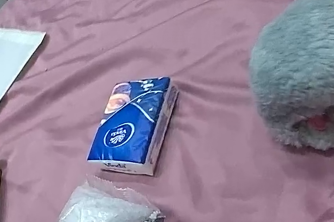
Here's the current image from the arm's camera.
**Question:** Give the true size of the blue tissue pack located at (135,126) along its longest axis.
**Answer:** 0.073 metres

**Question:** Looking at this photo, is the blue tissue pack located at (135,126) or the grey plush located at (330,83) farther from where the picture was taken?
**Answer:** the blue tissue pack

